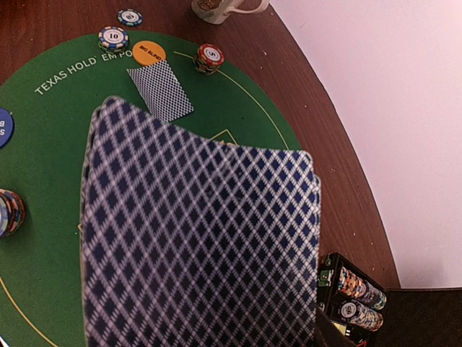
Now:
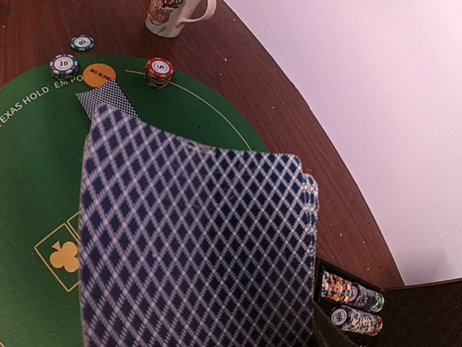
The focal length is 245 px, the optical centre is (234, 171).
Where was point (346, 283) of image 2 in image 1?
[358, 279]
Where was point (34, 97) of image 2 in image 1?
[80, 67]
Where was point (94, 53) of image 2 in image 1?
[142, 29]
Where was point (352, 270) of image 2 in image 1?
[361, 268]
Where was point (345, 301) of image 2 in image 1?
[355, 296]
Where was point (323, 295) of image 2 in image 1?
[339, 288]
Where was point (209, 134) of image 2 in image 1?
[252, 126]
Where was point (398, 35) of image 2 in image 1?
[429, 55]
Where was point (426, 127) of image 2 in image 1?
[443, 145]
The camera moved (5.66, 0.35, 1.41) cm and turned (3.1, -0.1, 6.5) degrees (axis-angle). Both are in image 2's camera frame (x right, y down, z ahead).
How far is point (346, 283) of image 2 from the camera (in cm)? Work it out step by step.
In image 1: (358, 279)
Lens distortion: too large to triangulate
Estimated depth ≈ 32.5 cm
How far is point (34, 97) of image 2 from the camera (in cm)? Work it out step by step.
In image 1: (80, 67)
Lens distortion: too large to triangulate
Estimated depth ≈ 22.7 cm
